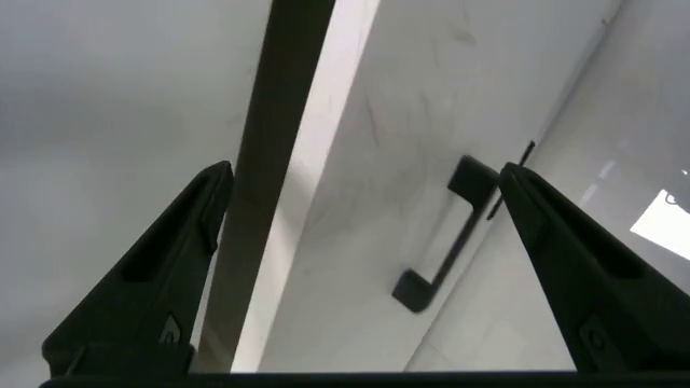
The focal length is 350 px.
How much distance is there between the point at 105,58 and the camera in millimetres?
106

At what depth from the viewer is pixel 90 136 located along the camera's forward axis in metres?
0.117

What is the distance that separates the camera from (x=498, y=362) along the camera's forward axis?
0.949ft
